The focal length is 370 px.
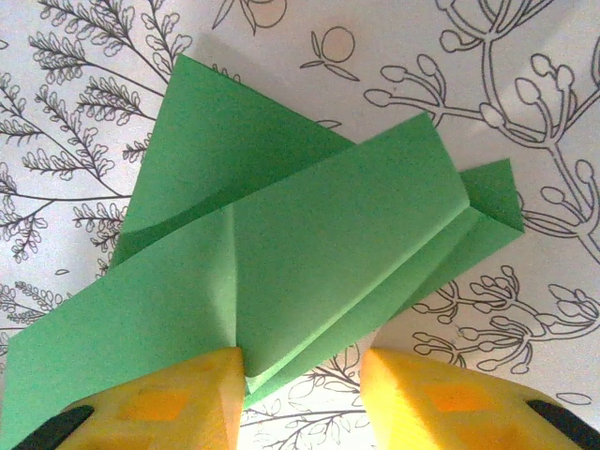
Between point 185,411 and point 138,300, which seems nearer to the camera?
point 185,411

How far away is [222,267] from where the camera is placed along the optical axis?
0.09 m

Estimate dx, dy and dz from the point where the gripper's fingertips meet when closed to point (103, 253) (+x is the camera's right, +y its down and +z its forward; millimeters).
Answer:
(-56, -28, 6)

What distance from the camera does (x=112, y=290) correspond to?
98mm

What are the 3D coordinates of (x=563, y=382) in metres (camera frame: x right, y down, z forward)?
(0.059, 0.035, 0.081)

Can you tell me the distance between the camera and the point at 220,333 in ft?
0.29

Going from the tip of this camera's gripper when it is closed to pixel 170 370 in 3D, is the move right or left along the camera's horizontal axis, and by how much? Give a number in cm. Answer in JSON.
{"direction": "left", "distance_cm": 2.9}

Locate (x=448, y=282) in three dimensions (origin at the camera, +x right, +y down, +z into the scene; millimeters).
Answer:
(32, 13, 81)

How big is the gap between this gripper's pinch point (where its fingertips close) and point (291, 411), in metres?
0.02

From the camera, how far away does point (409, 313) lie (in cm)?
8.5

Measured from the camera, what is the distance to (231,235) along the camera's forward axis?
8.7 centimetres

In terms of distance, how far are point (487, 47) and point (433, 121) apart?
16mm

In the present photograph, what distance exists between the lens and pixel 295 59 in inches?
3.01

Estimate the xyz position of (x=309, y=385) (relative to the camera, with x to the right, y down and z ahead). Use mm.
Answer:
(2, 42, 96)

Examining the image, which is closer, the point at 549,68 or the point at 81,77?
the point at 549,68

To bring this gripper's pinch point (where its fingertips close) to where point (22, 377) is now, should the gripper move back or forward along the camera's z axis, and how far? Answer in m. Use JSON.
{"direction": "forward", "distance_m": 0.018}

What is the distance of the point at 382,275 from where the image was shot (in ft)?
0.25

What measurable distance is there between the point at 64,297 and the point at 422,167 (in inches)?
4.14

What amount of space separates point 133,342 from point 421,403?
0.07 meters

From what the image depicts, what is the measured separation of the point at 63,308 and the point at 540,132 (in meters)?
0.13

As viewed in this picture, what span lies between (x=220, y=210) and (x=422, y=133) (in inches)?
1.89

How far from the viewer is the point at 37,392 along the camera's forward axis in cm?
11.0

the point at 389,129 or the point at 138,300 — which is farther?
the point at 138,300

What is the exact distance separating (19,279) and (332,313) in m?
0.10

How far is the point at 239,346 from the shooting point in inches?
3.45
